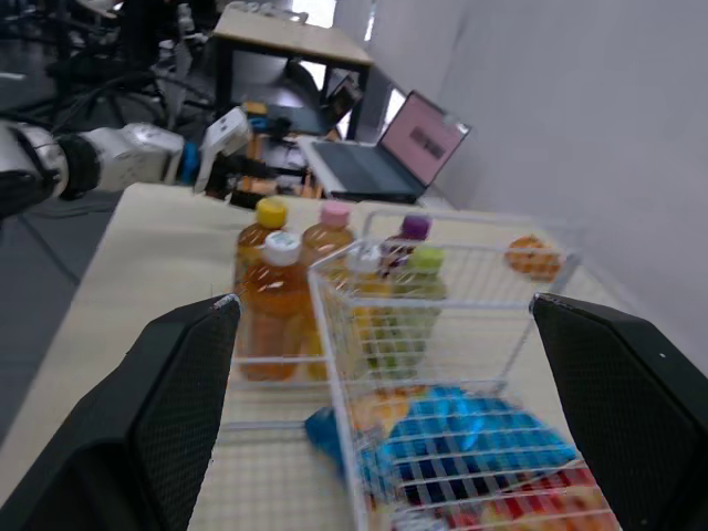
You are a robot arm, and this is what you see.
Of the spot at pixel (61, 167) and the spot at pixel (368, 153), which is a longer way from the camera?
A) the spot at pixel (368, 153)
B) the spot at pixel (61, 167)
A
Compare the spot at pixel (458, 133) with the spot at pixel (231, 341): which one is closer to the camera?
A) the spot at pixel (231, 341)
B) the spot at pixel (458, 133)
A
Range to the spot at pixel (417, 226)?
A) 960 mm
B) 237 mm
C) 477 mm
C
